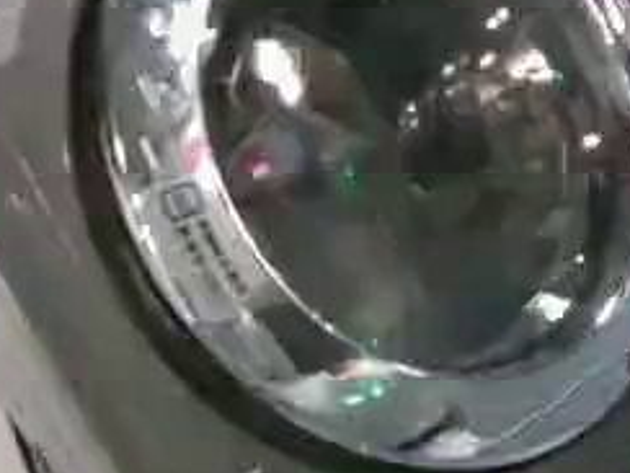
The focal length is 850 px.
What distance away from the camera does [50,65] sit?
613 mm

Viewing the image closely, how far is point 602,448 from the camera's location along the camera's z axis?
27.30 inches

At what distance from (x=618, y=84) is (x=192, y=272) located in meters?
0.430

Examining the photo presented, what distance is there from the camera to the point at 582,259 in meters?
0.742

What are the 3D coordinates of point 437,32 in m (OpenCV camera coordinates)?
(0.111, -0.181, 0.759)

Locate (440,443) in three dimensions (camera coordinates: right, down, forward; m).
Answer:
(0.096, 0.156, 0.632)

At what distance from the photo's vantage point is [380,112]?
74.6 centimetres

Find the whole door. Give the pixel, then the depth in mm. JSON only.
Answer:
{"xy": [393, 138], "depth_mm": 742}

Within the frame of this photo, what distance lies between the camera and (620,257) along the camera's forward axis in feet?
2.371

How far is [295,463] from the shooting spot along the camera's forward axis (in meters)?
0.612

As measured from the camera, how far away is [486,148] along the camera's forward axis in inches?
29.59

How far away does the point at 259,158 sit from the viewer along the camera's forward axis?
0.701 m

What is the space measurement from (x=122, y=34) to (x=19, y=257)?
16.6 centimetres

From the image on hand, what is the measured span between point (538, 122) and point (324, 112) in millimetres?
197

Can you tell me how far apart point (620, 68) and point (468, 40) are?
0.465 feet
